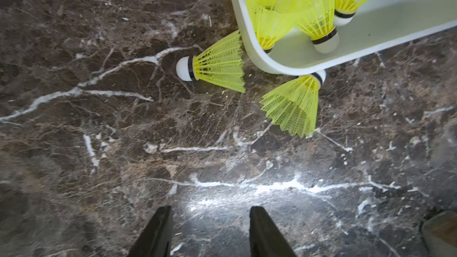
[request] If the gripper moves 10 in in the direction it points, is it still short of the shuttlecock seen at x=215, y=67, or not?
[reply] No
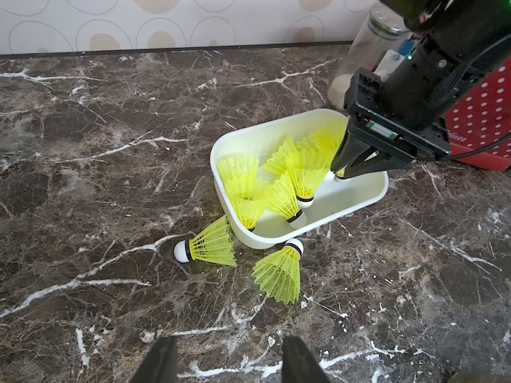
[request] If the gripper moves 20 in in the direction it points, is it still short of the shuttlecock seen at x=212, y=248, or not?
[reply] No
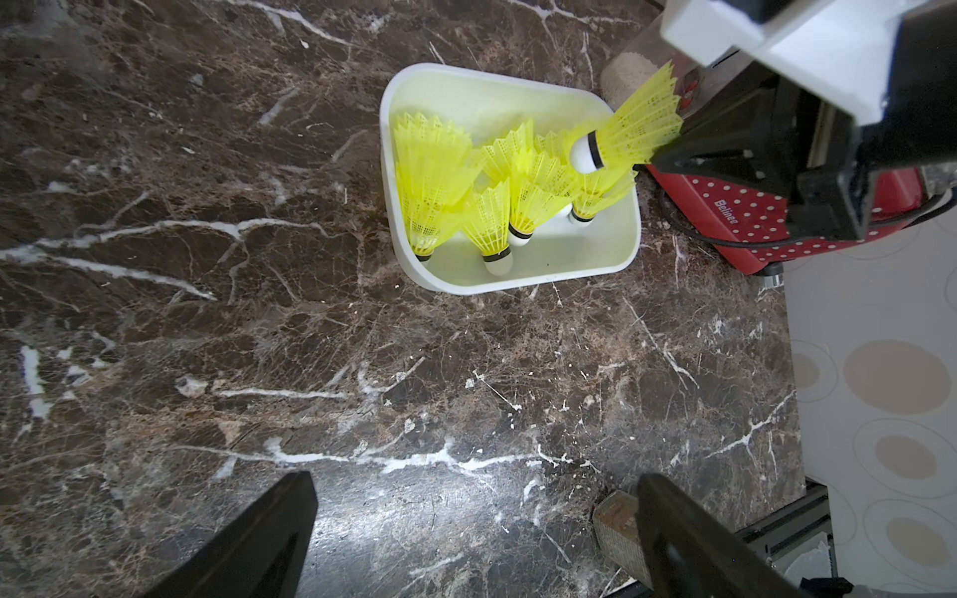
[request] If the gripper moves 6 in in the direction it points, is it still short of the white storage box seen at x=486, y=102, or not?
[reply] Yes
